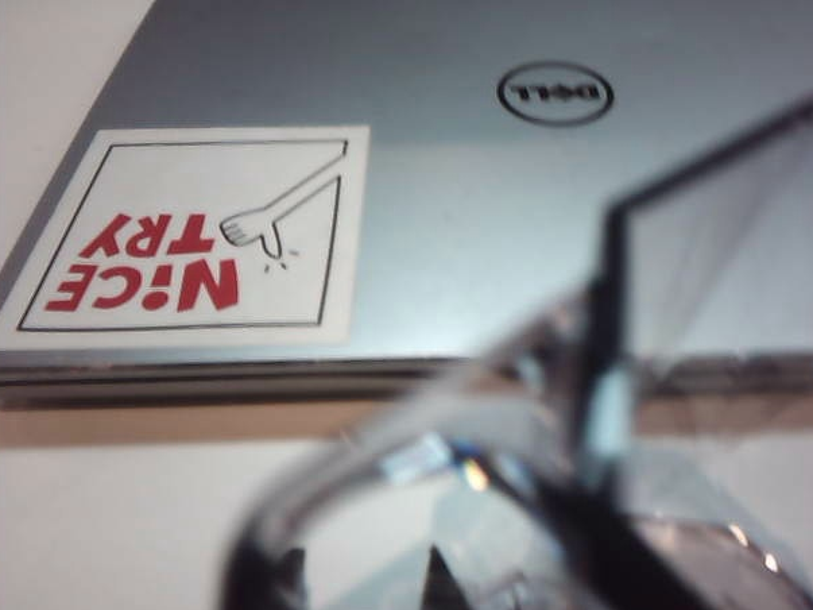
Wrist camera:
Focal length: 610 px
The white-and-red sticker near (201, 236): how far in front of the fingers, along the direction the hand points? A rough figure will do.
10cm.
How far does the hand need to go straight ahead to be even with the blurred cup near (685, 311)? A rough figure will do.
7cm.
How far ahead along the tool axis is the laptop near (429, 177) from the TCP? A rough figure will do.
12cm.
In the gripper frame, what's the up/down move from the current aim to the laptop near (429, 177)? A rough figure will do.
Up: 3cm.
